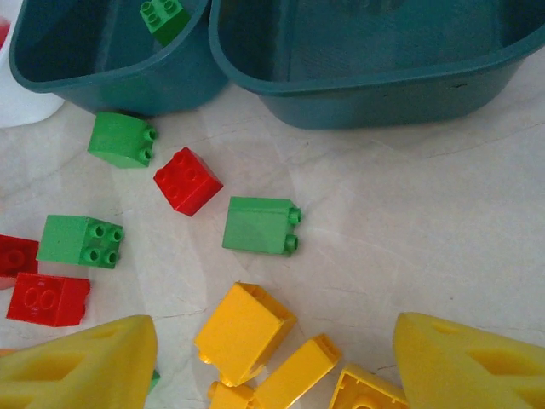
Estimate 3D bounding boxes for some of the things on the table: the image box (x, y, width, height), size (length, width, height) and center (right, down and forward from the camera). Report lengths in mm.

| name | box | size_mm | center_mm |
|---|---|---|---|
| yellow toy block | [195, 283, 101, 103] | [43, 34, 32] | [-11, 68, 177] |
| red toy block | [154, 147, 69, 69] | [32, 32, 24] | [-54, -14, 220] |

